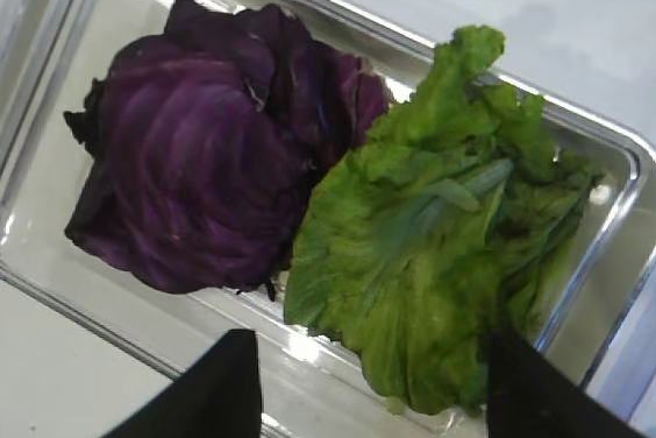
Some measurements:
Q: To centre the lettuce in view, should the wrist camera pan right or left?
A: Right.
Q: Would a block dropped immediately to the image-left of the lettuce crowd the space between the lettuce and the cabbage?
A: Yes.
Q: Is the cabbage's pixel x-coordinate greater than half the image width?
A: No.
